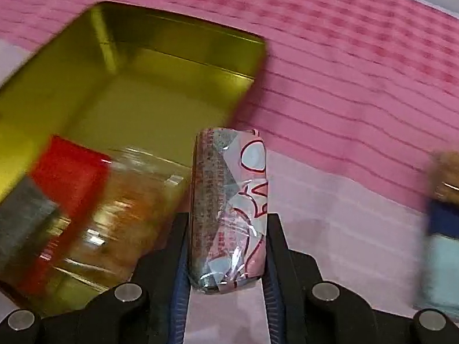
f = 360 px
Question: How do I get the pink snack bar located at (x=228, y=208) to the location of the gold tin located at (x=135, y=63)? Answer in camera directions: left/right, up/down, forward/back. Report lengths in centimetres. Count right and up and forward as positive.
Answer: (-8.1, +8.3, +20.9)

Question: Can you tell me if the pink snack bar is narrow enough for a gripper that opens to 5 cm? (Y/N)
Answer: Y

